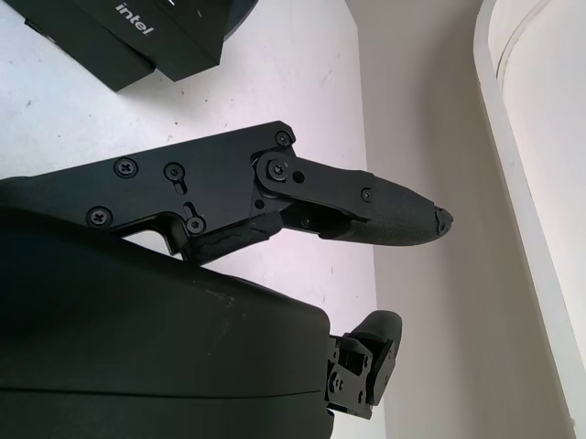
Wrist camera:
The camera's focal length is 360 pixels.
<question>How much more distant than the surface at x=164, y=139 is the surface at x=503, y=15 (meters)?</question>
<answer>0.326 meters.</answer>
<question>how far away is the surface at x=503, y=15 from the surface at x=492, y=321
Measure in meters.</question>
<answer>0.509 meters.</answer>
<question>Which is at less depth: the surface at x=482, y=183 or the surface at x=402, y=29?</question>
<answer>The surface at x=482, y=183.</answer>
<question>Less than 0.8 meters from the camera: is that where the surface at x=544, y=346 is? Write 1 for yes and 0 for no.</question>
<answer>1</answer>
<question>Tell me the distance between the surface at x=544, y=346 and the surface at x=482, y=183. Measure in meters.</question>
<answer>0.237 meters.</answer>
